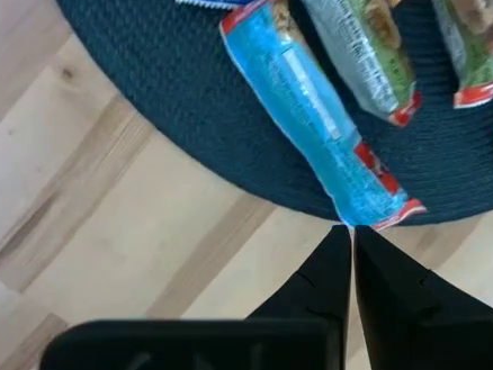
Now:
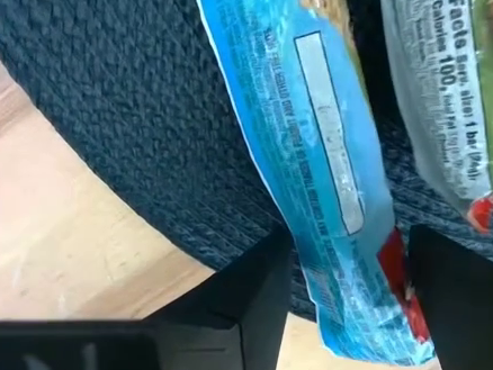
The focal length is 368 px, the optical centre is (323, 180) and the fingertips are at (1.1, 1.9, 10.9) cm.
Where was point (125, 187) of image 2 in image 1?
[213, 164]
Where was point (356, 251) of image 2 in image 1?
[340, 148]
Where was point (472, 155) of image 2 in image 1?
[383, 87]
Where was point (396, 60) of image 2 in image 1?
[334, 52]
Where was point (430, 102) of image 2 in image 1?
[355, 68]
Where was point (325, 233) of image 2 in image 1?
[323, 143]
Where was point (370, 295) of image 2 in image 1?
[355, 171]
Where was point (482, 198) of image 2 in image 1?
[396, 108]
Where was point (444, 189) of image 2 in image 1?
[376, 111]
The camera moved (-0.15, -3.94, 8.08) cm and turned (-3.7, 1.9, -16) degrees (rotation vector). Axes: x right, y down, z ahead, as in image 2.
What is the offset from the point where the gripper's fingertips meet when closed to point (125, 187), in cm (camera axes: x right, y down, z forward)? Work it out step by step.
Same point in image 1: (213, 164)
Lens distortion: small
With the camera's turn undone = (213, 164) rotated by (3.7, -1.9, 16) degrees = (211, 108)
Shift in x = 211 - 125 = 86 px
Pixels from centre = 211 - 323 = -112 px
Depth = (focal length · move right - pixels from centre · move ahead) / shift = (368 · (-0.15) - (-112) · 8.08) / 86 = (-55.2 - (-904.96)) / 86 = 849.76 / 86 = 9.9 cm
Right of the camera = (x - centre x) · depth / focal length = (125 - 323) · 9.9 / 368 = -5.3 cm
Down from the camera = (y - centre y) · depth / focal length = (187 - 180) · 9.9 / 368 = 0.2 cm
From the fingertips = (right, down, depth) - fingertips = (-5.3, 0.2, 9.9) - (1.1, 1.9, 10.9) = (-6.4, -1.7, -1.0) cm
Between the fingers? no
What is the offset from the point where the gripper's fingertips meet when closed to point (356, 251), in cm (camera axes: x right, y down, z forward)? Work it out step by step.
Same point in image 1: (340, 148)
Lens distortion: small
With the camera's turn undone = (340, 148) rotated by (3.7, -1.9, 16) degrees = (340, 129)
Shift in y = 129 - 251 = -122 px
Pixels from centre = 129 - 180 = -51 px
Depth = (focal length · move down - pixels from centre · move ahead) / shift = (368 · (-3.94) - (-51) · 8.08) / (-122) = (-1449.92 - (-412.08)) / (-122) = -1037.84 / (-122) = 8.5 cm
Right of the camera = (x - centre x) · depth / focal length = (356 - 323) · 8.5 / 368 = 0.8 cm
Down from the camera = (y - centre y) · depth / focal length = (251 - 180) · 8.5 / 368 = 1.6 cm
From the fingertips = (right, down, depth) - fingertips = (0.8, 1.6, 8.5) - (1.1, 1.9, 10.9) = (-0.3, -0.3, -2.4) cm
Between the fingers? maybe
